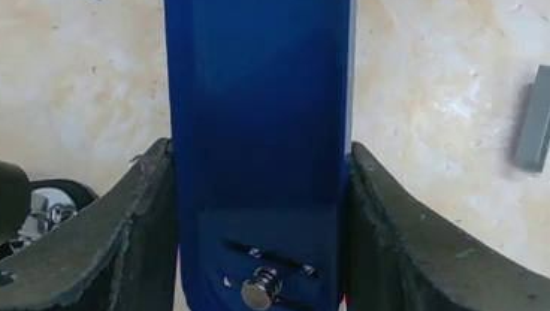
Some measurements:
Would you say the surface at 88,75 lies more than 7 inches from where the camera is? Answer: Yes.
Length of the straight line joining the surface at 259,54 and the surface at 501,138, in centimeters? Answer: 15.6
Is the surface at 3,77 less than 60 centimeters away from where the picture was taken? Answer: Yes.
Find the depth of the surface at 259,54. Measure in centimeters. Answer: 10.9
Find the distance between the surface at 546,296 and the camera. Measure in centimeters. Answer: 6.8
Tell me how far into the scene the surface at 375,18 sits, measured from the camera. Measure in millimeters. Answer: 256
